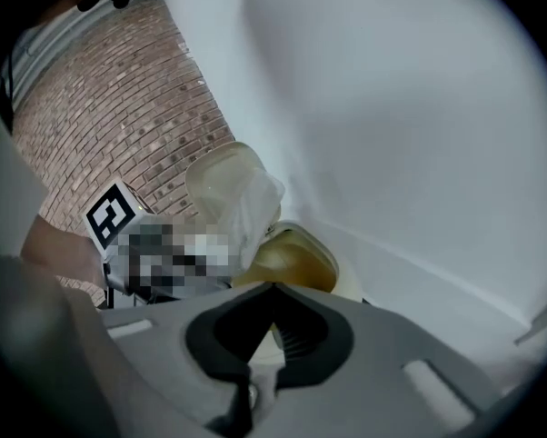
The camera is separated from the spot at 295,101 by 221 mm.
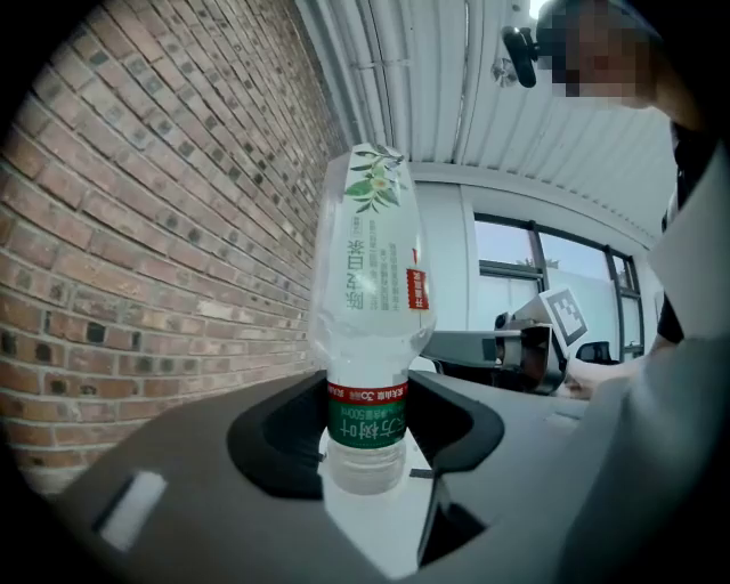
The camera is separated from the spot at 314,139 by 759 mm.
